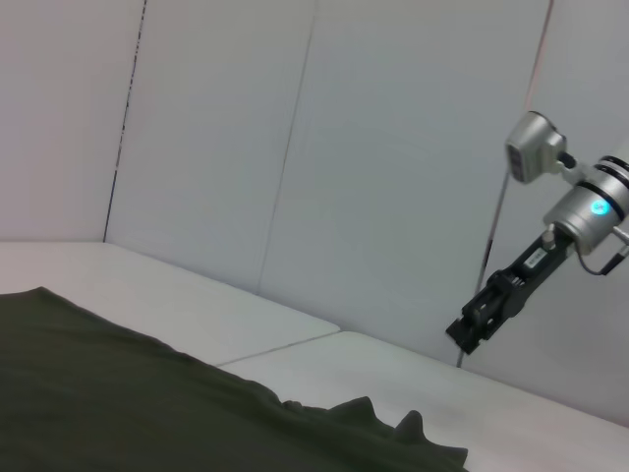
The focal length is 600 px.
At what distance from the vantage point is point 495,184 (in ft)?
2.88

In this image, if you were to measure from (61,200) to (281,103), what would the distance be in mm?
455

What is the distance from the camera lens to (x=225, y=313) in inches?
36.30

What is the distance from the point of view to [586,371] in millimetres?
833

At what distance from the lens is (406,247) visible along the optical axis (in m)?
0.95

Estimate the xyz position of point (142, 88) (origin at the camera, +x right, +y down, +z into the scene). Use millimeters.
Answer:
(-323, -297, 1186)

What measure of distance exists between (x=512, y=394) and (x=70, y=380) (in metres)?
0.58

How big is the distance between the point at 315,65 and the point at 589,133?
1.447ft

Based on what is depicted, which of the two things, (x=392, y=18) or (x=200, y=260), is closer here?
(x=392, y=18)

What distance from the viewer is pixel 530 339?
0.86m

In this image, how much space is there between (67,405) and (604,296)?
682 mm

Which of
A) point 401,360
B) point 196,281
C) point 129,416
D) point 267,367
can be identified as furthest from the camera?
point 196,281

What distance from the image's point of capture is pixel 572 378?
2.759 feet

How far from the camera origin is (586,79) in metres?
0.82

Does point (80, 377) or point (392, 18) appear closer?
point (80, 377)

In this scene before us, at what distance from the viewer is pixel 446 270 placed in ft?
3.01

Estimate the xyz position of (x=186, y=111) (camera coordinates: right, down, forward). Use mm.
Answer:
(-230, -244, 1142)

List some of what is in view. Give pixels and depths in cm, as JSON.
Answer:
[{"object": "shirt", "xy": [118, 393], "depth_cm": 55.8}]
